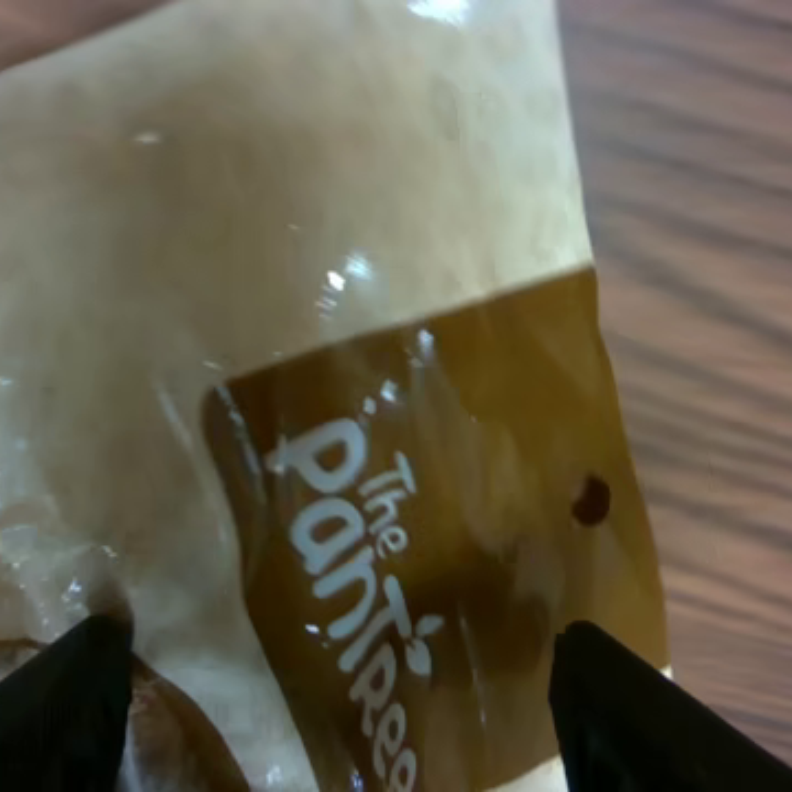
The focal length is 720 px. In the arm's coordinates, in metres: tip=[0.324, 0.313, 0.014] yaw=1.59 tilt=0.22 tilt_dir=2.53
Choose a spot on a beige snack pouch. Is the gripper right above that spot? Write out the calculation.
Beige snack pouch: at (262, 179)
Spot straight below the gripper: (338, 615)
Offset right in the picture: about -0.010 m
Offset up in the picture: about 0.061 m
Picture right, in the arm's axes = (cos(yaw), sin(yaw)) = (cos(1.59), sin(1.59)) = (-0.019, 1.000)
Picture up, in the arm's axes = (-sin(yaw), cos(yaw)) = (-1.000, -0.019)
Move = offset right * picture right + offset up * picture up = -0.010 * (-0.019, 1.000) + 0.061 * (-1.000, -0.019) = (-0.061, -0.011) m
Goal = tip + move = (0.324, 0.313) + (-0.061, -0.011) = (0.263, 0.302) m
Length of the move = sqrt((-0.061)^2 + (-0.011)^2) = 0.062 m
Lined up (within 0.02 m)? 0.062 >= 0.02, so no
